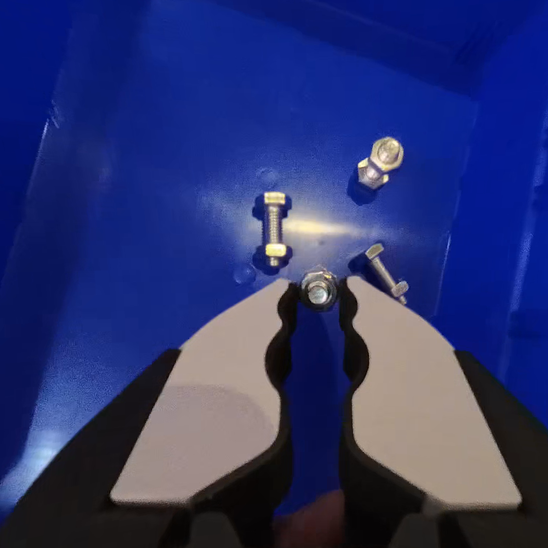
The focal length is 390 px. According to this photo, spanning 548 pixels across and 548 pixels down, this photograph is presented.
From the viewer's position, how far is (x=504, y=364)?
13.0 cm

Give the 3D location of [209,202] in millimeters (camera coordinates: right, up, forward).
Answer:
(-26, 30, 182)

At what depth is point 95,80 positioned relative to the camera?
0.186m

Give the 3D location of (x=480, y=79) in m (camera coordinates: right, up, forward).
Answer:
(0.106, 0.096, 0.197)

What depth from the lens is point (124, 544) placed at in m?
0.056

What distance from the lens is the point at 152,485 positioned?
0.211 ft

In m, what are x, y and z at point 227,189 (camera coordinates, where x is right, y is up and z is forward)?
(-0.018, 0.036, 0.183)

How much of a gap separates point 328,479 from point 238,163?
0.148 m

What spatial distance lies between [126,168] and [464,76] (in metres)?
0.167

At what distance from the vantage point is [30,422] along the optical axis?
16.5cm

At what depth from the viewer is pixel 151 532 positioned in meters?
0.057

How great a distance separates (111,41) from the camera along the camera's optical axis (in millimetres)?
188

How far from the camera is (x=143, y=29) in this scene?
190 mm

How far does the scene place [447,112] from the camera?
0.638 feet
